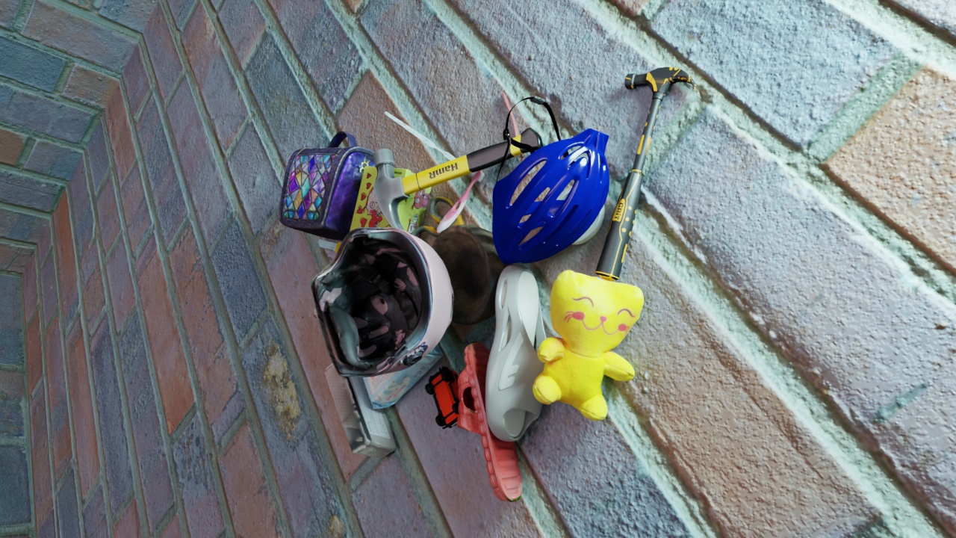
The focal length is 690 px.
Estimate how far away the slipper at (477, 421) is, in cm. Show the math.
Edges: (465, 347), (507, 501)
Physical span across the view ≈ 24.2 cm
Span in pixels = sqrt((507 - 465)^2 + (501 - 347)^2) = 160 px
Depth = focal length * physical span / span in pixels = 690 * 24.2 / 160 = 104.4 cm
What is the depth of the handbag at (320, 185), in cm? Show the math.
Edges: (341, 131), (306, 232)
Physical span across the view ≈ 22.4 cm
Span in pixels = sqrt((341 - 306)^2 + (232 - 131)^2) = 107 px
Depth = focal length * physical span / span in pixels = 690 * 22.4 / 107 = 144.4 cm
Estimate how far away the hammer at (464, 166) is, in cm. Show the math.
Edges: (376, 168), (542, 145)
Physical span across the view ≈ 28.8 cm
Span in pixels = sqrt((542 - 376)^2 + (168 - 145)^2) = 168 px
Depth = focal length * physical span / span in pixels = 690 * 28.8 / 168 = 118.3 cm
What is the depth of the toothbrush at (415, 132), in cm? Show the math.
Edges: (384, 112), (452, 159)
Physical span across the view ≈ 14.8 cm
Span in pixels = sqrt((452 - 384)^2 + (159 - 112)^2) = 83 px
Depth = focal length * physical span / span in pixels = 690 * 14.8 / 83 = 123.0 cm
